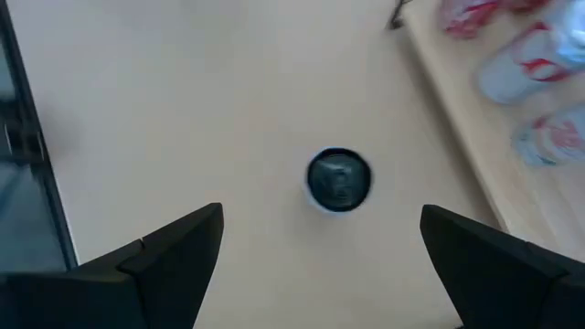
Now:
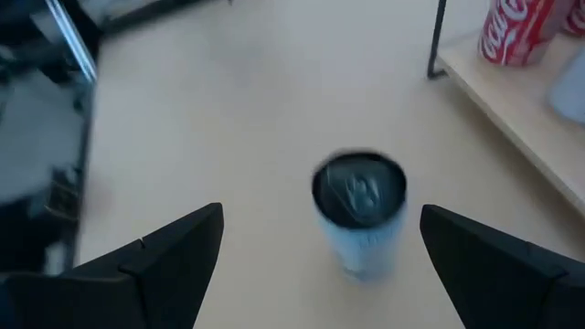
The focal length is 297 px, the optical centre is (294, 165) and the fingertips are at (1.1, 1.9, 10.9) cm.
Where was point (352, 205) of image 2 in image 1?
[335, 193]
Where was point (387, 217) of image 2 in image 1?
[357, 203]
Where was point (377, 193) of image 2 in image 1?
[353, 185]
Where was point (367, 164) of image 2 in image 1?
[346, 160]
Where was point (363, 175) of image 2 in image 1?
[343, 171]
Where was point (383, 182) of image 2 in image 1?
[356, 176]
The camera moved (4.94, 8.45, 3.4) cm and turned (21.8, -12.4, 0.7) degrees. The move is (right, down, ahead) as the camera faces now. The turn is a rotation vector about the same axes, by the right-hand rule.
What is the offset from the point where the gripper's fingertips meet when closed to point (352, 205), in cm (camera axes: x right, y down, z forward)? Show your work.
In image 1: (335, 193)
Lens distortion: small
Corrected for the turn = (335, 193) rotated by (-21.8, 12.4, -0.7) degrees = (415, 323)
Parallax in y = 323 − 205 = 118 px
Pixels from centre = 323 − 165 = 158 px
Depth = (focal length × move down − pixels from centre × move ahead) / parallax = (297 × 8.45 − 158 × 3.4) / 118 = (2509.65 − 537.2) / 118 = 1972.45 / 118 = 16.7 cm
Right of the camera = (x − centre x) × depth / focal length = (352 − 294) × 16.7 / 297 = 3.3 cm
Down from the camera = (y − centre y) × depth / focal length = (205 − 165) × 16.7 / 297 = 2.2 cm
From the fingertips = (right, down, depth) − fingertips = (3.3, 2.2, 16.7) − (1.1, 1.9, 10.9) = (2.2, 0.3, 5.8) cm
Between the fingers? no
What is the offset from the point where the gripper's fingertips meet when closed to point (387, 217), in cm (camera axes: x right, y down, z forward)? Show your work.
In image 1: (357, 203)
Lens distortion: small
Corrected for the turn = (357, 203) rotated by (-21.8, 12.4, -0.7) degrees = (445, 338)
Parallax in y = 338 − 217 = 121 px
Pixels from centre = 338 − 165 = 173 px
Depth = (focal length × move down − pixels from centre × move ahead) / parallax = (297 × 8.45 − 173 × 3.4) / 121 = (2509.65 − 588.2) / 121 = 1921.45 / 121 = 15.9 cm
Right of the camera = (x − centre x) × depth / focal length = (387 − 294) × 15.9 / 297 = 5.0 cm
Down from the camera = (y − centre y) × depth / focal length = (217 − 165) × 15.9 / 297 = 2.8 cm
From the fingertips = (right, down, depth) − fingertips = (5.0, 2.8, 15.9) − (1.1, 1.9, 10.9) = (3.9, 0.9, 5.0) cm
Between the fingers? no
